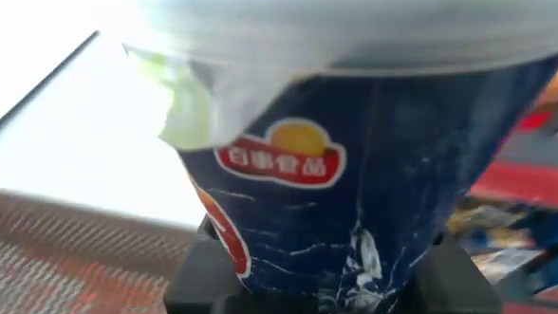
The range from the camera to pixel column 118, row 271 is 14.6 in.
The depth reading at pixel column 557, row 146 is 13.9 in.
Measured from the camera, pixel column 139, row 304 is 14.0 in away.
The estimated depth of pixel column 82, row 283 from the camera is 14.4 in.
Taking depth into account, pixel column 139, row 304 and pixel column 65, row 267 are 4.0 in apart.
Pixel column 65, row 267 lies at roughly 14.7 in from the camera.
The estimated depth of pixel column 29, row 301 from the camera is 13.8 in.
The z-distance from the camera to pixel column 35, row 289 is 14.1 in.
